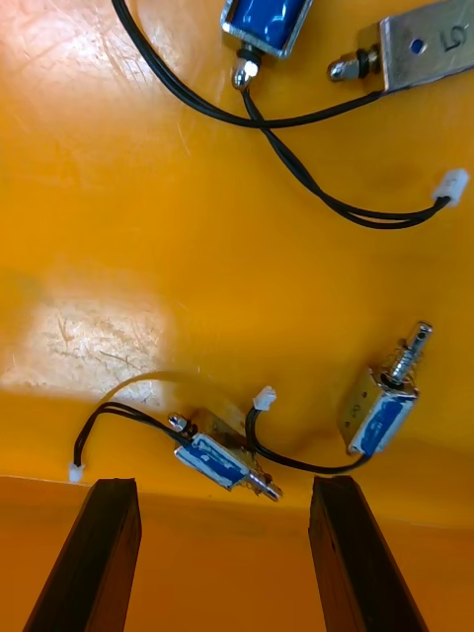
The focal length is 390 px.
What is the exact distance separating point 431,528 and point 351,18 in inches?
8.09

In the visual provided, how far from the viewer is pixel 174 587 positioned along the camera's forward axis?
0.148 m

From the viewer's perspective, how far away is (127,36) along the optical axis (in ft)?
0.297

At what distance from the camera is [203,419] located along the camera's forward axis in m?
0.150

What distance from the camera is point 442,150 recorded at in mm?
101

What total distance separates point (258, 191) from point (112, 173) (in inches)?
1.59

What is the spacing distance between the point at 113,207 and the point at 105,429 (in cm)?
9.1

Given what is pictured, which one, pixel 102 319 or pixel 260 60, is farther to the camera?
pixel 102 319

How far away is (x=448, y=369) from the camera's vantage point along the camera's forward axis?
137 millimetres

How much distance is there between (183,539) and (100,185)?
0.145 meters

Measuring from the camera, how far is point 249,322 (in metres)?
0.129

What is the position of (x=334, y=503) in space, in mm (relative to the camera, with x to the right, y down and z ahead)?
(25, 46, 89)

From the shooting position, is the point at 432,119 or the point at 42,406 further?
the point at 42,406

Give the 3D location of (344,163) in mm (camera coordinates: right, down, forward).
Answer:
(31, -38, 103)

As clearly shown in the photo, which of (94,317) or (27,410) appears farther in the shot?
(27,410)

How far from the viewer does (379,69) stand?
0.083 meters

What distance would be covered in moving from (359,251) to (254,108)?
5.1 cm

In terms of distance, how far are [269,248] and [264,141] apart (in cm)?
3.0

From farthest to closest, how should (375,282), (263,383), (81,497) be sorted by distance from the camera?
(81,497) → (263,383) → (375,282)

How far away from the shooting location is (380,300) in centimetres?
12.4

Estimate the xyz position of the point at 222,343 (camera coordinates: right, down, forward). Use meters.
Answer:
(-0.002, 0.013, 0.133)

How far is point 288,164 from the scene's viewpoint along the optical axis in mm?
99

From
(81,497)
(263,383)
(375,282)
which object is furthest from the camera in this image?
(81,497)
